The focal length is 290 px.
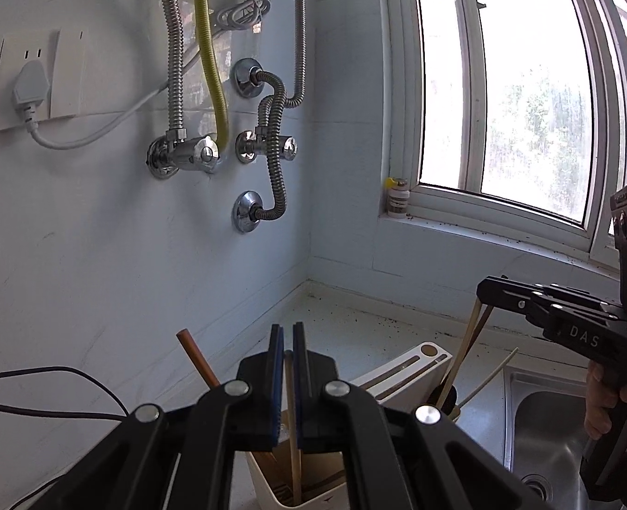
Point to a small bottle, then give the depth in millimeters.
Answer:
[398,196], 554 millimeters

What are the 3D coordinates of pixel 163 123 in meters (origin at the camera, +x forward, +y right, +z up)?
(0.259, -0.162, 0.148)

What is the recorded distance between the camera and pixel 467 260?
508 mm

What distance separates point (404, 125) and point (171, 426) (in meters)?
0.625

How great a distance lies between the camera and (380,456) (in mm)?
50

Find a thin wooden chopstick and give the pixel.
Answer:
[293, 437]

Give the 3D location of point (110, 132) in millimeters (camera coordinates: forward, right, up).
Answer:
(205, -193, 122)

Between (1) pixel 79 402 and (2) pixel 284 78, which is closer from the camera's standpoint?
(1) pixel 79 402

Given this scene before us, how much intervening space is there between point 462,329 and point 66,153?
2.301 ft

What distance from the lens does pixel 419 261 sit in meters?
0.557

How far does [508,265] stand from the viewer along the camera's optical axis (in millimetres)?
467

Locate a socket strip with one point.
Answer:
[8,84]

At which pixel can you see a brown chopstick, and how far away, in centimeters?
(198, 358), 16.0 centimeters

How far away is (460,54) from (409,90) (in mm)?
165

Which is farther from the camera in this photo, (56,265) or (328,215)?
(328,215)

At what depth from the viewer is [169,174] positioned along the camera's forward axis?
283 mm

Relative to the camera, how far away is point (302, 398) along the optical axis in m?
0.077

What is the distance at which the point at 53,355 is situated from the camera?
0.595ft

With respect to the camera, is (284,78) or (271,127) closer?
(271,127)

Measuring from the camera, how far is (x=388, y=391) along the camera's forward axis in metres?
0.219

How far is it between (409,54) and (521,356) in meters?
0.687

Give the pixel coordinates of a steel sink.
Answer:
(551, 442)
